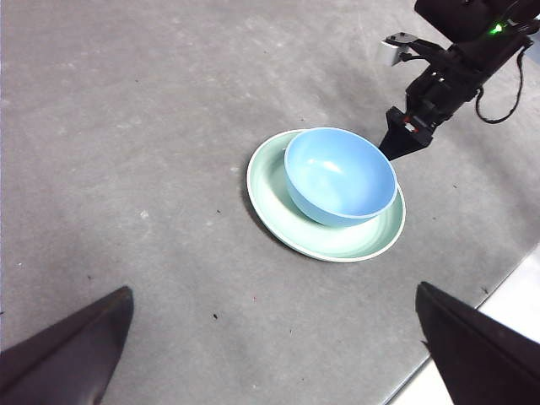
Question: What's the remaining forward stroke to the bowl at (339,175)? Tell me briefly.
Answer: Still 378mm.

Question: Relative to my gripper, is the bowl at (339,175) on the left or the right? Tell me briefly.
Answer: That's right.

Question: Looking down the gripper's axis, how far ahead of the tips is the plate at (274,198)? Tell me briefly.
Answer: The plate at (274,198): 330mm.

